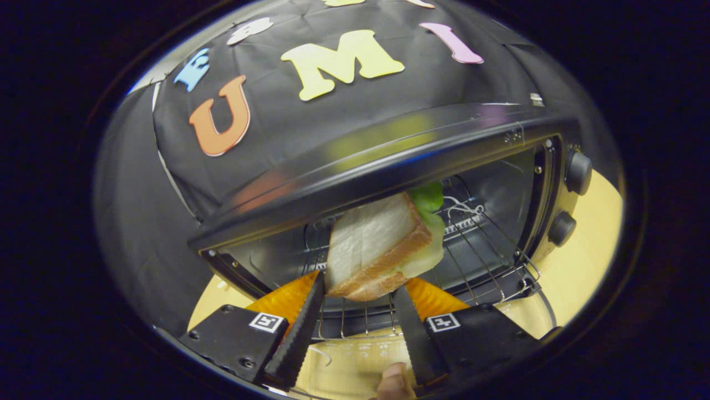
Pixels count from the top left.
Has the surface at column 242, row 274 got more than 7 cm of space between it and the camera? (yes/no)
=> yes
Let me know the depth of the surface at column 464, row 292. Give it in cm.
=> 13.8 cm
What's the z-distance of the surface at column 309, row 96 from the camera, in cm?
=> 43.5 cm
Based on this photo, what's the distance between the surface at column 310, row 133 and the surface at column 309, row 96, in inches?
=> 5.6 in
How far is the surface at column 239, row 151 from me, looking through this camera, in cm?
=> 49.5 cm
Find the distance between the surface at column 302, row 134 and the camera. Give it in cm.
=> 47.8 cm
